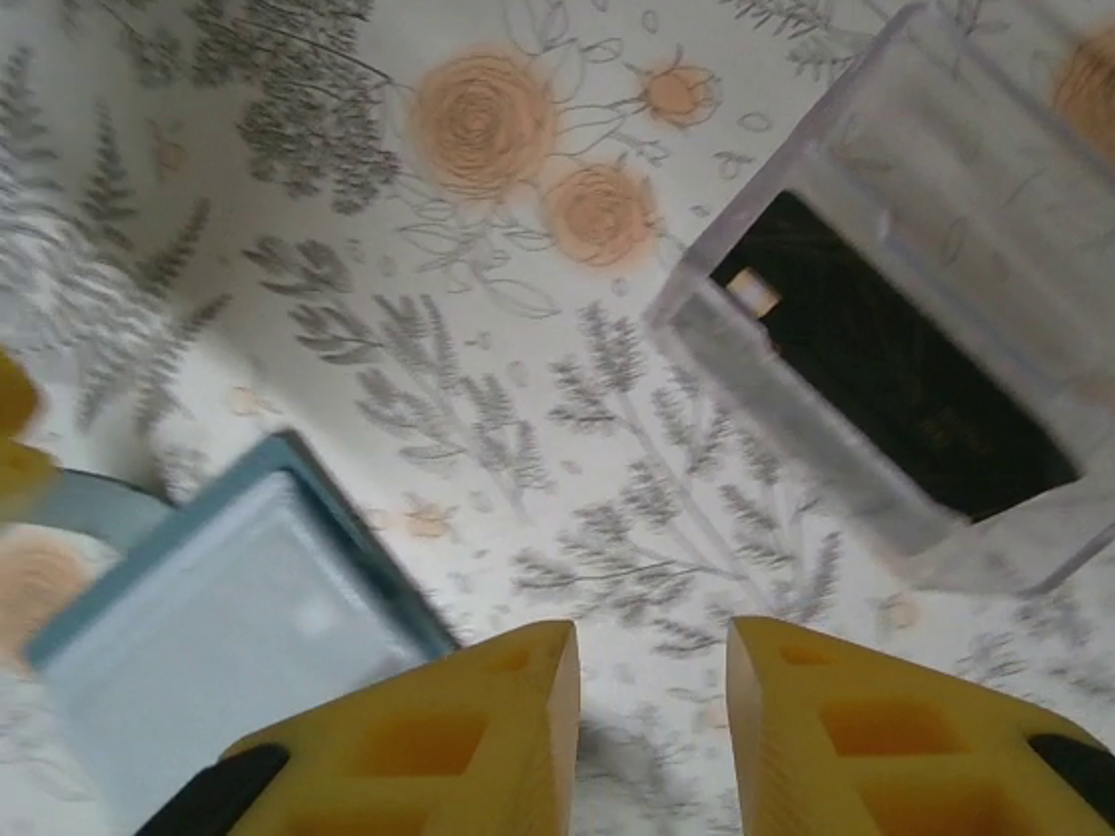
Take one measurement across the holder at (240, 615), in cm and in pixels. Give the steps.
Physical span ≈ 10.5 cm
Edges: (65, 734), (373, 535)
Span in pixels = √((373 - 65)² + (734 - 535)²) = 367 px
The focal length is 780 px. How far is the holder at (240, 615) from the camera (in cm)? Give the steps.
Distance = focal length · physical span / span in pixels = 780 · 10.5 / 367 = 22.3 cm
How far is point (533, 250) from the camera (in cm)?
21.4
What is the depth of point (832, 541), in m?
0.208
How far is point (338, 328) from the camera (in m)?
0.219
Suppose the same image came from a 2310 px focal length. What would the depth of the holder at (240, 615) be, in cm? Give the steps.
Distance = focal length · physical span / span in pixels = 2310 · 10.5 / 367 = 66.1 cm
